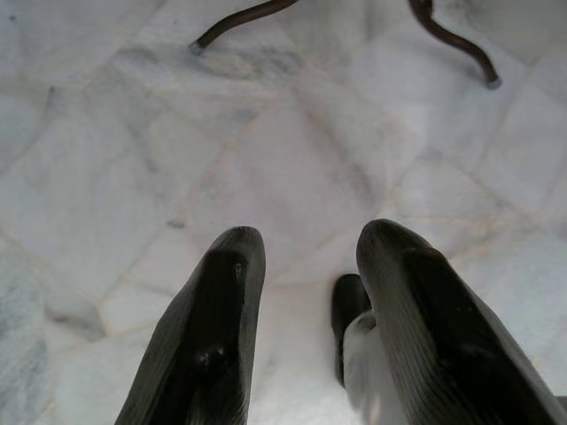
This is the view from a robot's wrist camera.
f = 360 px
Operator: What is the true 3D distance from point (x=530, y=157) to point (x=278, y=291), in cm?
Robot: 60.5 centimeters
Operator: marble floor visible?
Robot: yes
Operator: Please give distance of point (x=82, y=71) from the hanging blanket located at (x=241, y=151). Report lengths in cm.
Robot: I can't see the hanging blanket here.
